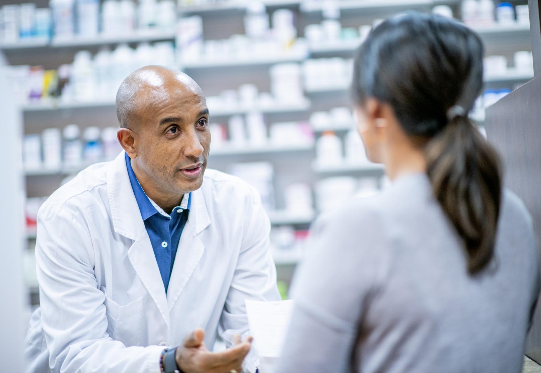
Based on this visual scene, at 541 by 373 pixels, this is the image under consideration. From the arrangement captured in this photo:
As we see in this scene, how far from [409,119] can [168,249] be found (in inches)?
36.7

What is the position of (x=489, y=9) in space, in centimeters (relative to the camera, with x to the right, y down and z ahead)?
(146, -118, 321)

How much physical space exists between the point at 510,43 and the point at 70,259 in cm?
335

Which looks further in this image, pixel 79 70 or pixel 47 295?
pixel 79 70

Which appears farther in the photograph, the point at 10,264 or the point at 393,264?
the point at 393,264

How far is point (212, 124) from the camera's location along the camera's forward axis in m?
3.52

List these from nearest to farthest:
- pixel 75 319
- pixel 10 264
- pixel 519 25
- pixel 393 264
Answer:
pixel 10 264 < pixel 393 264 < pixel 75 319 < pixel 519 25

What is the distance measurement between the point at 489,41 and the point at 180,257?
2.97 m

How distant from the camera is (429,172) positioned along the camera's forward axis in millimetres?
628

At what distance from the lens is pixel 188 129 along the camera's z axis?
4.60ft

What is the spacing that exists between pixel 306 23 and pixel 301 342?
10.8 ft

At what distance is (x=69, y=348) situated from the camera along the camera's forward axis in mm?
1163

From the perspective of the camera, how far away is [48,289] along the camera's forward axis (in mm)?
1242

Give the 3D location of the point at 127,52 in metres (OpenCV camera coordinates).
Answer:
(-1.00, -0.93, 3.36)

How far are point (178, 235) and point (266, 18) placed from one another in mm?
2433

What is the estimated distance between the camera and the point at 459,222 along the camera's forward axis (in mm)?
603

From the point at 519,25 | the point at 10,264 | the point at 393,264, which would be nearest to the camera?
the point at 10,264

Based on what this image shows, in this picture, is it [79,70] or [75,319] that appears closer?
[75,319]

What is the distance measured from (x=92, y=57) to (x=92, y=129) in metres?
0.61

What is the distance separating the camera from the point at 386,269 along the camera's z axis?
0.58 m

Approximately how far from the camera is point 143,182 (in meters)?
1.48

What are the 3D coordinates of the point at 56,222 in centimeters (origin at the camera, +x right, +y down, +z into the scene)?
(-58, 10, 130)

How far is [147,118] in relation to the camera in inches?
54.9
